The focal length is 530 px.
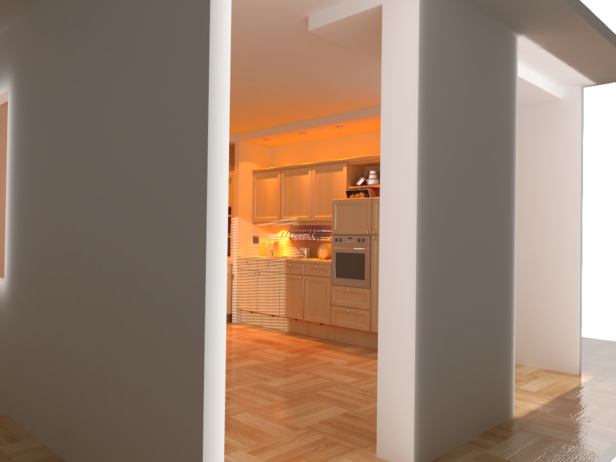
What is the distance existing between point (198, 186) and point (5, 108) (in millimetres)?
5210

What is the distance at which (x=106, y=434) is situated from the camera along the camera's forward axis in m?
2.59

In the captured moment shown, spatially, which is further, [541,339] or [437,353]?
[541,339]

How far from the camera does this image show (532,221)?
529cm

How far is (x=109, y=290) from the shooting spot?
260 centimetres

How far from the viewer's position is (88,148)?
2796 millimetres

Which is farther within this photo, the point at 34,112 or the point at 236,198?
the point at 236,198

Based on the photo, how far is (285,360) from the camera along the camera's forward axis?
5.37 m

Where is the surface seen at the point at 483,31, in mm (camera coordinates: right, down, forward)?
(1128, -1282, 3430)

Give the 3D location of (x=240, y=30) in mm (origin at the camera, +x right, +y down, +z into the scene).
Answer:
(-478, -1416, 3765)

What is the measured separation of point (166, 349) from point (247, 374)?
2.72 metres

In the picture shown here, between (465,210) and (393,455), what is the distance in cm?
149

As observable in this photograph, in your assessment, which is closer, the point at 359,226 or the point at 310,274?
the point at 359,226

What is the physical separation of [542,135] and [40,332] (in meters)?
4.66

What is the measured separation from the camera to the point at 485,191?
3454 millimetres

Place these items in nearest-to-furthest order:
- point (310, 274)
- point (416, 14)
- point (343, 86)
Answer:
point (416, 14), point (343, 86), point (310, 274)

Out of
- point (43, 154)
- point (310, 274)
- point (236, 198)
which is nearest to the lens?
point (43, 154)

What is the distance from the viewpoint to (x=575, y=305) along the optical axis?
499 centimetres

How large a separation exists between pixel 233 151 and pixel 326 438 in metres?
5.27

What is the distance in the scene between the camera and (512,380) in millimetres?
3751

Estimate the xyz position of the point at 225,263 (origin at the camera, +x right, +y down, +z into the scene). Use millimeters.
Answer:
(-324, 126, 2092)

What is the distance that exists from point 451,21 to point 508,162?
1090 mm

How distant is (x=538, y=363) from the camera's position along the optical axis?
17.1ft
